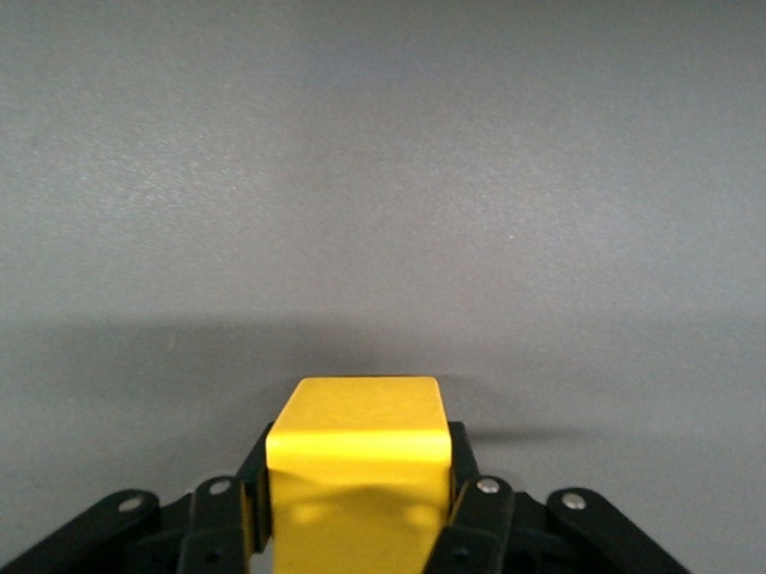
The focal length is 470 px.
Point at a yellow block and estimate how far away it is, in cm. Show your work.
Location: (360, 447)
Opposite edges: (269, 475), (449, 475)
Span in the image = 449 - 269 = 180 px
Actual span ~ 4.6 cm
Depth = focal length * actual span / span in the image = 470 * 4.6 / 180 = 12.0 cm
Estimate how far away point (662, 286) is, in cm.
18.6
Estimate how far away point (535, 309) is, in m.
0.185
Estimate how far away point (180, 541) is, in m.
0.103
